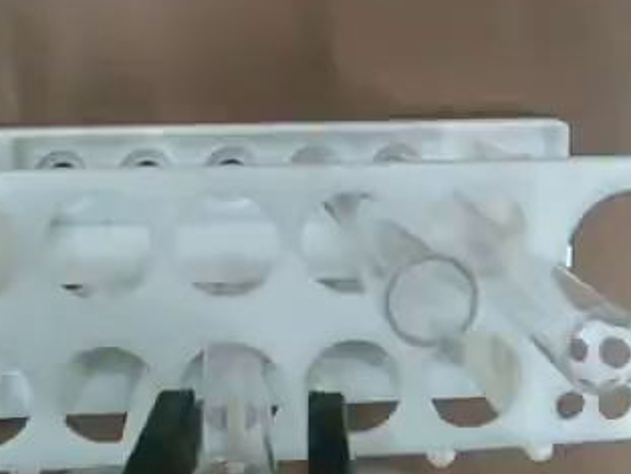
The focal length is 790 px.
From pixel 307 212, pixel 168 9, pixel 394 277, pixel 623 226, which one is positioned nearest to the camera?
pixel 394 277

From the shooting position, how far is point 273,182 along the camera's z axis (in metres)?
0.167

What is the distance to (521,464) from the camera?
0.296 m

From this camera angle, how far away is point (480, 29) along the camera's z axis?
0.256 metres

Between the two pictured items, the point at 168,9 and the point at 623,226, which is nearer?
the point at 168,9

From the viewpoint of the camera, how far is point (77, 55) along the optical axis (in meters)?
0.245

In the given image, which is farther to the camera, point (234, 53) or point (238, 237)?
point (234, 53)

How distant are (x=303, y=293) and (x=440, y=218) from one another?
34 mm

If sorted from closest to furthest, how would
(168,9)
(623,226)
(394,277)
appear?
1. (394,277)
2. (168,9)
3. (623,226)

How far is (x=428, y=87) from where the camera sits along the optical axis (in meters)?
0.259

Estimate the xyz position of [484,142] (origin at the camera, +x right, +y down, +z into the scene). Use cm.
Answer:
(5.6, -3.2, 26.1)

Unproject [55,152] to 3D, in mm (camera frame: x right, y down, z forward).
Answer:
(-83, -27, 247)

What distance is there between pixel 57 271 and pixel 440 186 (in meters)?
0.085

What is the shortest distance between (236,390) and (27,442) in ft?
0.167

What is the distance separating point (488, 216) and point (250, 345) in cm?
6.0

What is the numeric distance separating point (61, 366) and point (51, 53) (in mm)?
117

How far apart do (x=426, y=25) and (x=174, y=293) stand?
0.135 meters

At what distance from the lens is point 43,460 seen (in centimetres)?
17.8

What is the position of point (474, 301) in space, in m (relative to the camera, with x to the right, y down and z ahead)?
(0.029, 0.012, 0.144)

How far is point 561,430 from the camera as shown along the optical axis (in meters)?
0.188

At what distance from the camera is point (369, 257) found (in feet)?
0.575

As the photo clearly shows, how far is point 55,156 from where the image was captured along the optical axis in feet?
0.806

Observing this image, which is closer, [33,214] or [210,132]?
[33,214]
